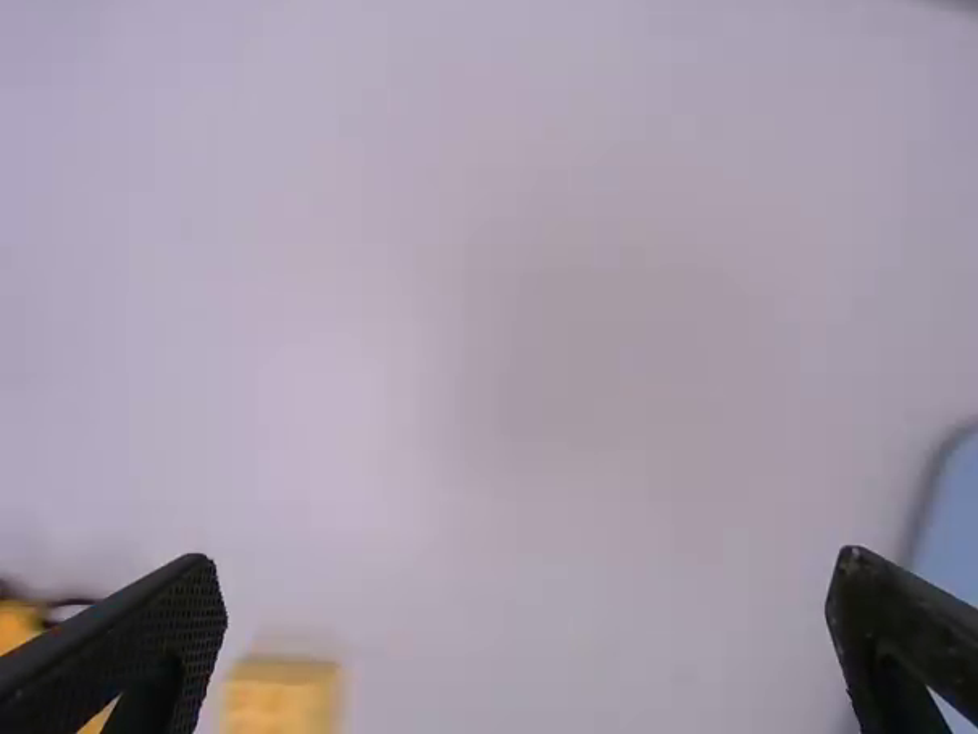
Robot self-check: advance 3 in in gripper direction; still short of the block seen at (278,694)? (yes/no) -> Yes
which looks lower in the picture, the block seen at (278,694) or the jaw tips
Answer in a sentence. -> The block seen at (278,694) is lower in the picture.
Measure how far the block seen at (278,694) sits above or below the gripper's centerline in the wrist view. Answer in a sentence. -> I'd say 7.3 in down.
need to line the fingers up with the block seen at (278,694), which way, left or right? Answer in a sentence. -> I'd say left.
